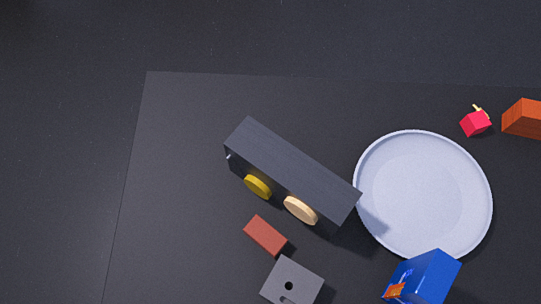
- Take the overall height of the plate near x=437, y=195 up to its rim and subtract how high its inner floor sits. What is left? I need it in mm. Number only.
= 19
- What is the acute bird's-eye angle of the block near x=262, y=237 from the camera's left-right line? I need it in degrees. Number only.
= 40
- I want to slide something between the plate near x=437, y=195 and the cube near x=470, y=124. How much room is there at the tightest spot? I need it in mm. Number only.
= 37
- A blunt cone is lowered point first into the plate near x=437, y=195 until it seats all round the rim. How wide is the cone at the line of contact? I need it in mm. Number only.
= 189
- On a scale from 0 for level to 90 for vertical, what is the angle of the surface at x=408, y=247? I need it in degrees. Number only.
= 22
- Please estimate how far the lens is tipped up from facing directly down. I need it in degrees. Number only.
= 23
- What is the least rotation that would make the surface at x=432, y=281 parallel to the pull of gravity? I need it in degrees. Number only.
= 90
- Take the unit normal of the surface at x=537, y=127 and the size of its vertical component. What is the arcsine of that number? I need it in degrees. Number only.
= 0
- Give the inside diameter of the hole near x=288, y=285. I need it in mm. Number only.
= 11
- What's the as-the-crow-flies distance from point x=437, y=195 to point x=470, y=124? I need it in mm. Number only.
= 125
